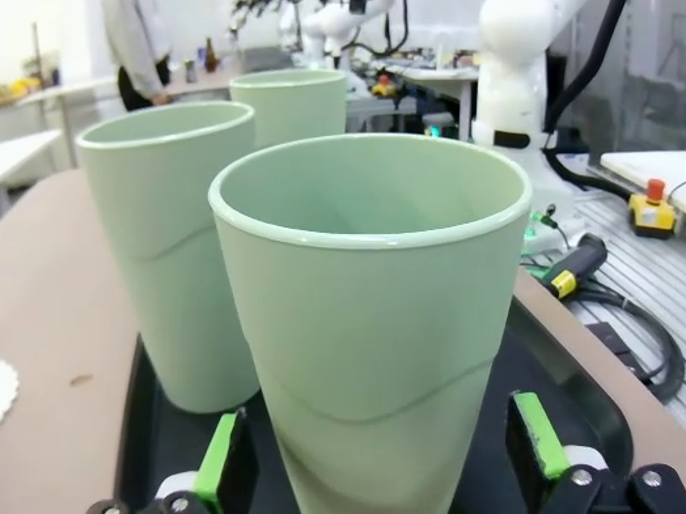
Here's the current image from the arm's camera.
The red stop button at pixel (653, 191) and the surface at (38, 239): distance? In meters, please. 0.957
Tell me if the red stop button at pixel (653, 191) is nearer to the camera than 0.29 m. no
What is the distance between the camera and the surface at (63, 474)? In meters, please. 0.212
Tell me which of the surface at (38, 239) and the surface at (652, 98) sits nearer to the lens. surface at (38, 239)
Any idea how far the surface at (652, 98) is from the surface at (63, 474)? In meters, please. 3.516
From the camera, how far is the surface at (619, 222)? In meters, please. 0.793
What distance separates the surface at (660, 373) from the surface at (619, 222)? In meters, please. 0.428
